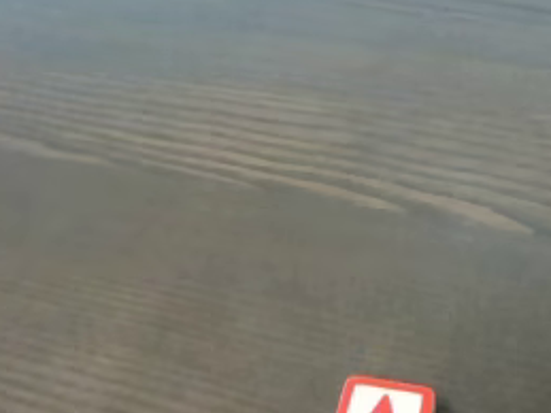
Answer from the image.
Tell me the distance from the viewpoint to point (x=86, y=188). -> 37.4 centimetres.
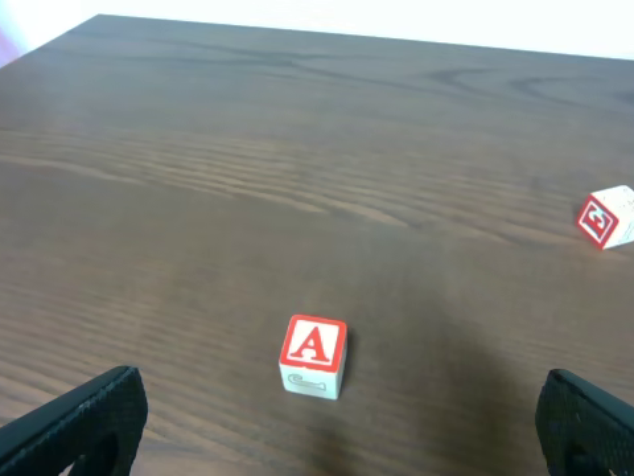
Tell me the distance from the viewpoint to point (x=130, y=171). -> 37.9 centimetres.
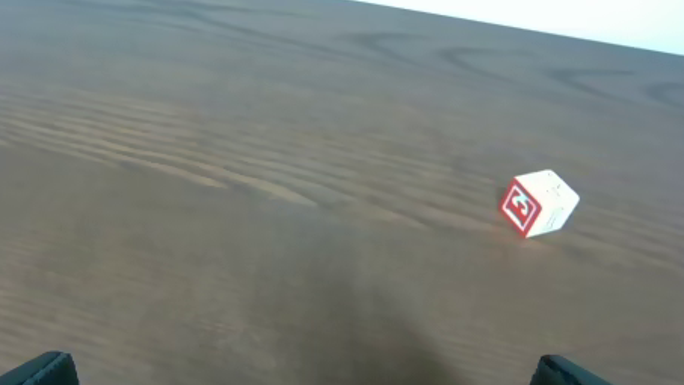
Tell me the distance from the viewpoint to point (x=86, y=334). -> 23.5 centimetres.
